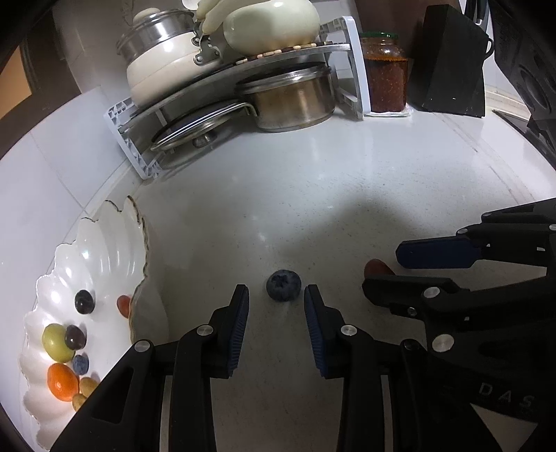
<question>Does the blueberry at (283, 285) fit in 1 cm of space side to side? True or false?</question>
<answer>false</answer>
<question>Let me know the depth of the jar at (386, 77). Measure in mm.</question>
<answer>227 mm</answer>
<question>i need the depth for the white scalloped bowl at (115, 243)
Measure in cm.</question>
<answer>18.6 cm</answer>
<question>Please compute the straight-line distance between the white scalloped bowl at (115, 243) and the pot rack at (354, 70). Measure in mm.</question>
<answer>371 mm</answer>
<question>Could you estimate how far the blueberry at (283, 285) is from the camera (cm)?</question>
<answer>13.2 cm</answer>
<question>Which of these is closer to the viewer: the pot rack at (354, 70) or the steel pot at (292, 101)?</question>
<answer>the pot rack</answer>
